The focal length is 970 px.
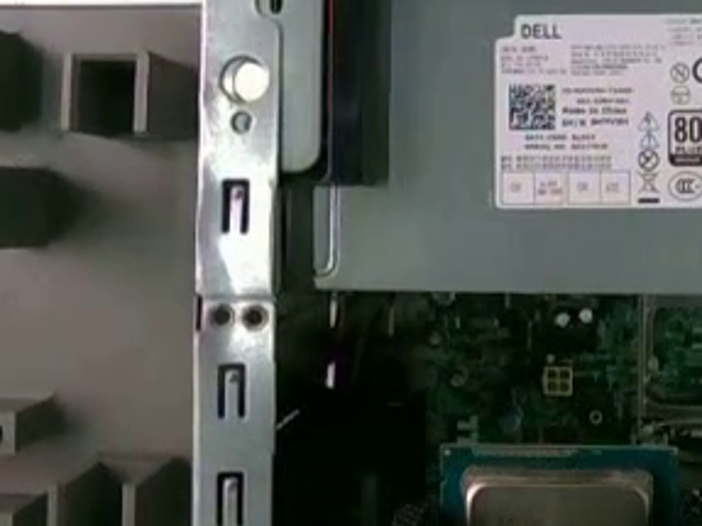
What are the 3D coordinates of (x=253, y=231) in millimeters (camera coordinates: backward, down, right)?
(-207, -7, -20)

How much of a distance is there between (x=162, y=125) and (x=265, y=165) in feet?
0.531

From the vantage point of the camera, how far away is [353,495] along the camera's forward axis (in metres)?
0.221

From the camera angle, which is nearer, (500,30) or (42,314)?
(500,30)

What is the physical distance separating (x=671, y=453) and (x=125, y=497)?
244mm

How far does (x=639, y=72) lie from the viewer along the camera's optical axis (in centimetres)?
20.1

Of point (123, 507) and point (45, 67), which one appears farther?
point (45, 67)

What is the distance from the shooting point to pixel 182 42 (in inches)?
15.05

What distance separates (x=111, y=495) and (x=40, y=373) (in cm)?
5.6

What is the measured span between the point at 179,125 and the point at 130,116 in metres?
0.018

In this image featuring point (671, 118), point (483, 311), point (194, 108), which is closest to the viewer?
point (671, 118)

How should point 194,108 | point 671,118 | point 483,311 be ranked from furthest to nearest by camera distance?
1. point 194,108
2. point 483,311
3. point 671,118

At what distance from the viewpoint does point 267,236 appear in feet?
0.675

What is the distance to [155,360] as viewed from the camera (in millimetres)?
390

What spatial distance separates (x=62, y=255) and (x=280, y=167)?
0.693 ft

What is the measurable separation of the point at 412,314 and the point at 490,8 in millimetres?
169

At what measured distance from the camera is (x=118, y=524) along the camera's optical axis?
379mm

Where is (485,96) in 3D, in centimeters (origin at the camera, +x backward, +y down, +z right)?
(-20.8, -3.6, 2.9)

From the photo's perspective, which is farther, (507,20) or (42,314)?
(42,314)

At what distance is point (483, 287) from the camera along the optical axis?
0.212 meters

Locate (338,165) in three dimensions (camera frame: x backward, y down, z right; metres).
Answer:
(-0.206, -0.021, -0.002)

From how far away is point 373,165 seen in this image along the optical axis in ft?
0.689

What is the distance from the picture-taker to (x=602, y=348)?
13.57 inches
